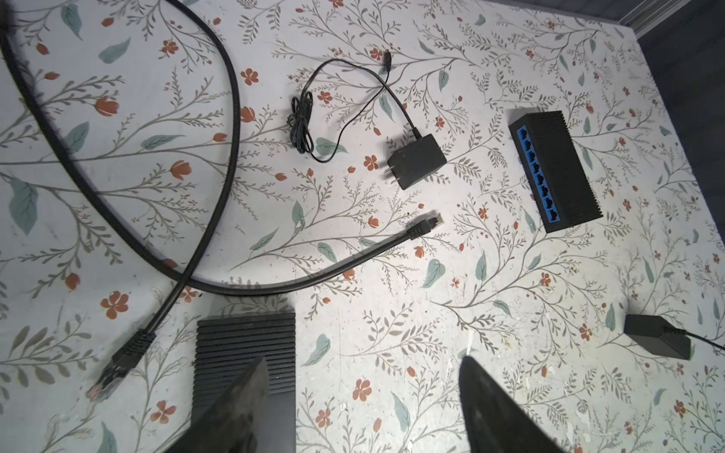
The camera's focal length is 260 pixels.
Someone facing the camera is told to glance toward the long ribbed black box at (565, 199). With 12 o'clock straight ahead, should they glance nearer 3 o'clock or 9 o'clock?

9 o'clock

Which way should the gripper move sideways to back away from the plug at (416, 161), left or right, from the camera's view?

Left

